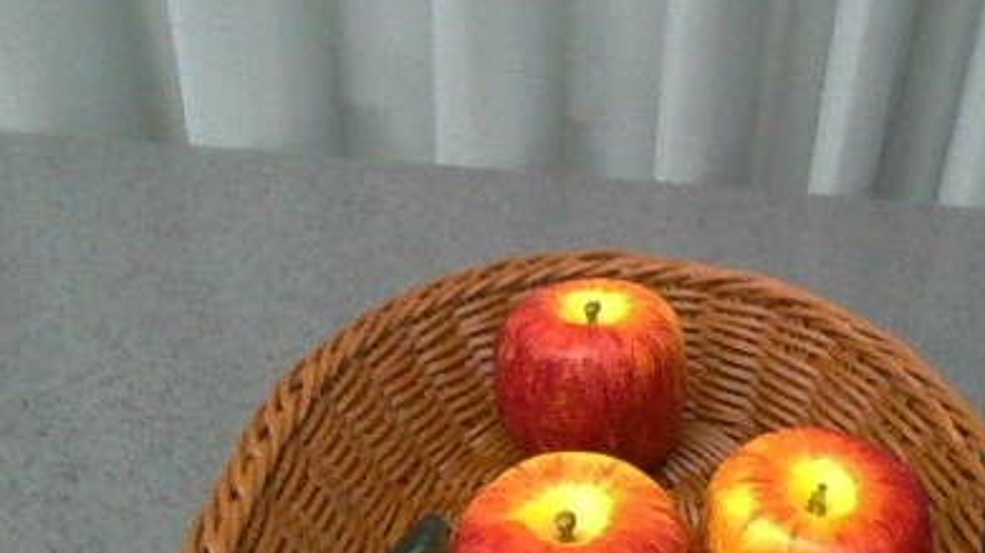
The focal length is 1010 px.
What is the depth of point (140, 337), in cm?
47.1
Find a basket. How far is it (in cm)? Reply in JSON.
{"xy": [380, 435], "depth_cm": 36.2}
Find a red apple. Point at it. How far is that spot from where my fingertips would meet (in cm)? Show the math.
Where the fingertips would meet: pixel (694, 526), depth ≈ 10.2 cm
Red apple: pixel (587, 349), depth ≈ 33.6 cm
Forward = object depth − fingertip depth = 33.6 − 10.2 = 23.4 cm
Right of the fingertips ≈ -1.5 cm
Down from the fingertips ≈ -0.9 cm
Straight-line distance = √(forward² + right² + down²) = √(23.4² + (-1.5)² + (-0.9)²) = 23.5 cm
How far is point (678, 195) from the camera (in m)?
0.635
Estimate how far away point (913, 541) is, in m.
0.277
